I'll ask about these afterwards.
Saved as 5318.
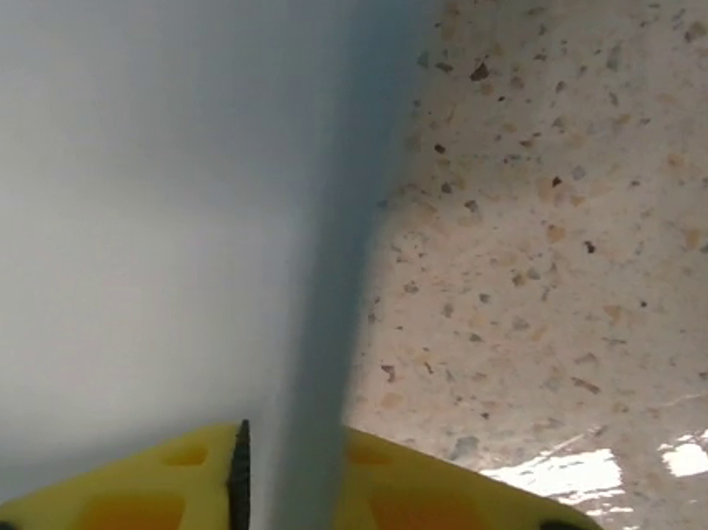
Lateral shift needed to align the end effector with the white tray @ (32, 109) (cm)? left: 4.9 centimetres
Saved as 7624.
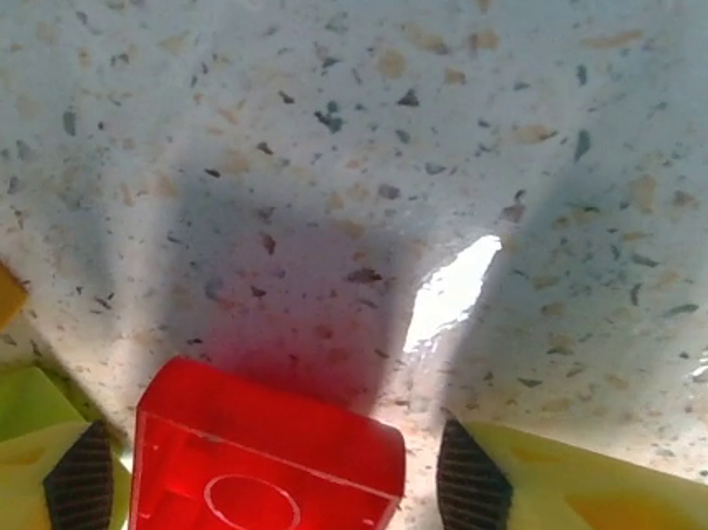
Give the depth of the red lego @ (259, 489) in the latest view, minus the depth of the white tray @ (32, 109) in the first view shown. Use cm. -4.4 centimetres
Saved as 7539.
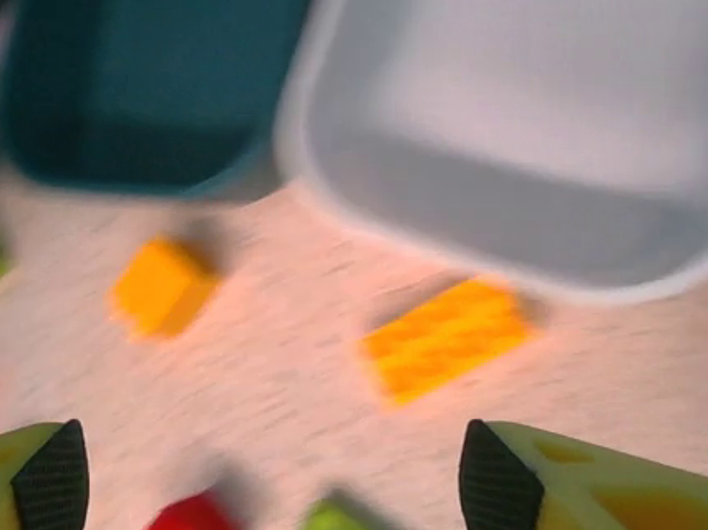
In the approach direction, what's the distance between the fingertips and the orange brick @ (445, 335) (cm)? 14.5 centimetres
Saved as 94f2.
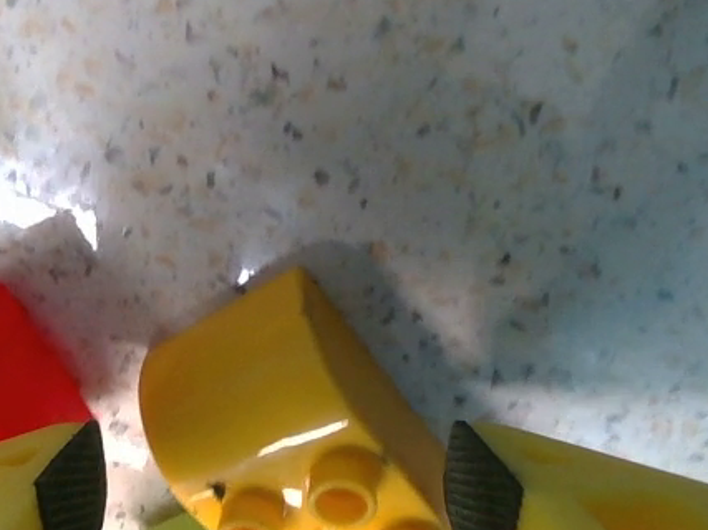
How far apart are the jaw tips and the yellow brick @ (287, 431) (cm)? 1.0 centimetres
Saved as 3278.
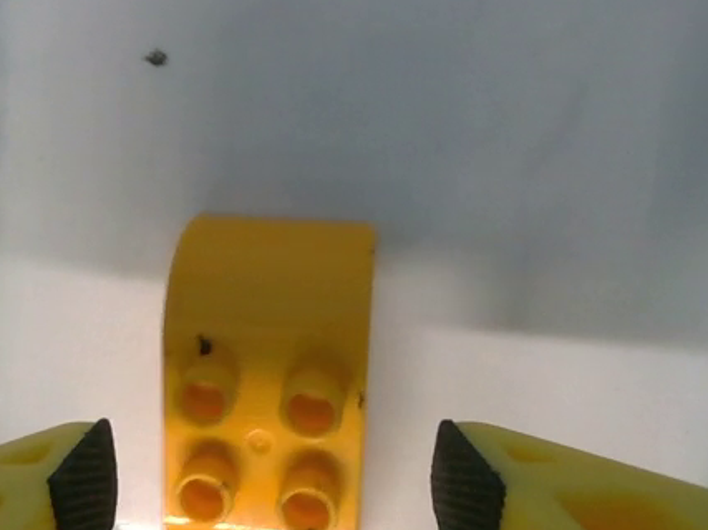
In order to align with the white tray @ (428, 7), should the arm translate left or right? right
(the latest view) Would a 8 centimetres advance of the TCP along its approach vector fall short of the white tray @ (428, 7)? no
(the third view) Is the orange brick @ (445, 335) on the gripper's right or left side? right
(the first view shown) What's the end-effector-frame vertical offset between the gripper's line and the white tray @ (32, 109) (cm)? up: 3.2 centimetres
